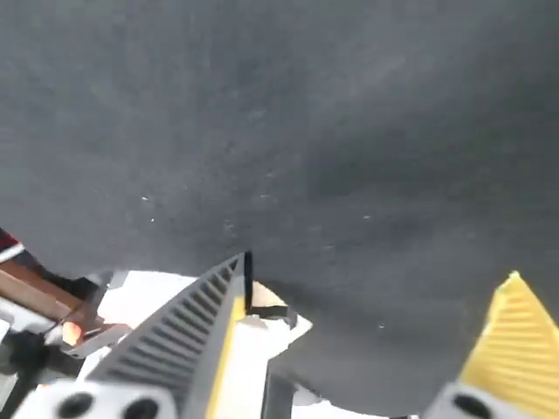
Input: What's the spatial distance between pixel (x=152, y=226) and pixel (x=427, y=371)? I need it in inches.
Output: My estimate is 8.1 in.
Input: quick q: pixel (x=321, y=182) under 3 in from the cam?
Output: no
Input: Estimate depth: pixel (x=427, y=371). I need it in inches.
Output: The depth is 10.4 in.
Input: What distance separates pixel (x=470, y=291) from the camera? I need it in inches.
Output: Maybe 7.4 in.
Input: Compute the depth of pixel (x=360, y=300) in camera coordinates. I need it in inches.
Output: The depth is 8.2 in.
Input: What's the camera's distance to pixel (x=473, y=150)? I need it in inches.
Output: Maybe 5.1 in.
